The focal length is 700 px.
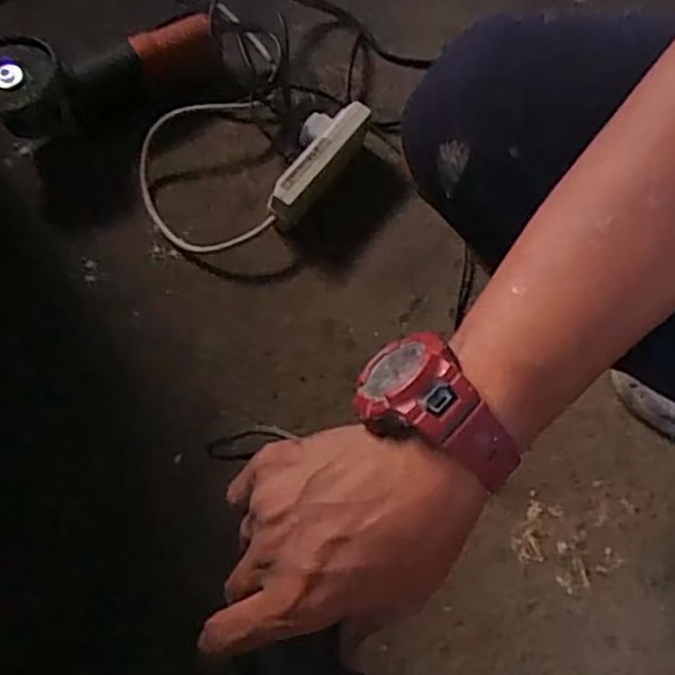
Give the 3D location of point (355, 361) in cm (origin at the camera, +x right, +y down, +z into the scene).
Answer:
(1.9, 2.5, 71.6)

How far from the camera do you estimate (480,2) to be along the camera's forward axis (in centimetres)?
93.9

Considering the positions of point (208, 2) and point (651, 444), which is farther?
point (208, 2)

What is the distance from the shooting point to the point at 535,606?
60.3 cm

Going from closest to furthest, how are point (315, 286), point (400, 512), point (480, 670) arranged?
1. point (400, 512)
2. point (480, 670)
3. point (315, 286)

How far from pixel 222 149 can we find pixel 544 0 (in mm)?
500

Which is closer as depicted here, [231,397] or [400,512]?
[400,512]

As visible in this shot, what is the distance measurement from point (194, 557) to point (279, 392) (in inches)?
7.00

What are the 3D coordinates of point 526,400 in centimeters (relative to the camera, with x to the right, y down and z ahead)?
(8.4, 2.8, 30.7)

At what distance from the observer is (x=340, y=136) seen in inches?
29.68

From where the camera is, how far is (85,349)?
0.702 m

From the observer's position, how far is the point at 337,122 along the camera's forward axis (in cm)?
76.4

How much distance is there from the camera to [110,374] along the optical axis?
27.28 inches

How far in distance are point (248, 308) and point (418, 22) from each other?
1.561 ft

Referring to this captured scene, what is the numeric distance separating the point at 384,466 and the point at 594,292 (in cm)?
11.9

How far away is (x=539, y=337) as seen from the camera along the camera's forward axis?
304 mm

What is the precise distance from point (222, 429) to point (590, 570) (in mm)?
368

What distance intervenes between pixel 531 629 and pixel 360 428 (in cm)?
37.7

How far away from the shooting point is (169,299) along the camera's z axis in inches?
29.28

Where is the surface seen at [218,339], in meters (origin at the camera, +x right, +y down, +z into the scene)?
(-0.123, 0.003, 0.724)

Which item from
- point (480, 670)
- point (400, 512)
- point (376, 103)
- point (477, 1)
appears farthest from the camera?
point (477, 1)

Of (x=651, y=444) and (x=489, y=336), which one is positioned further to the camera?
(x=651, y=444)

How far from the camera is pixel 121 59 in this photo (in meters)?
0.796
